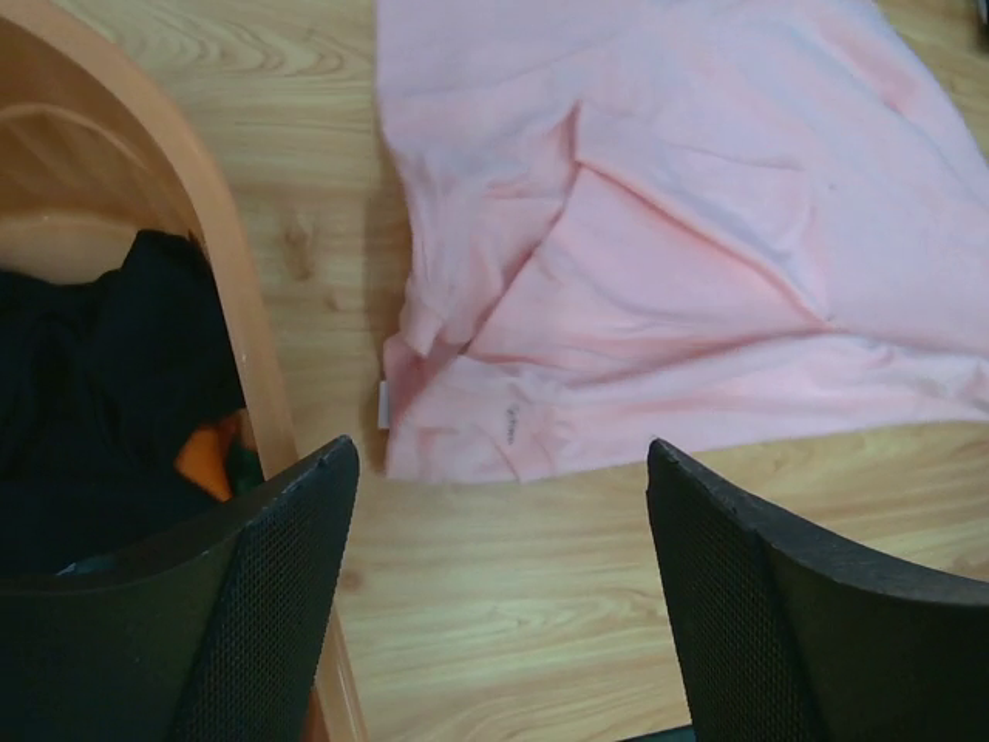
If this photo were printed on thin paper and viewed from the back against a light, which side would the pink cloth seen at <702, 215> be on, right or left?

left

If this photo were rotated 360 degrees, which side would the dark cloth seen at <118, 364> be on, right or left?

left

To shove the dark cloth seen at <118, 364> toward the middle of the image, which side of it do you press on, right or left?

left

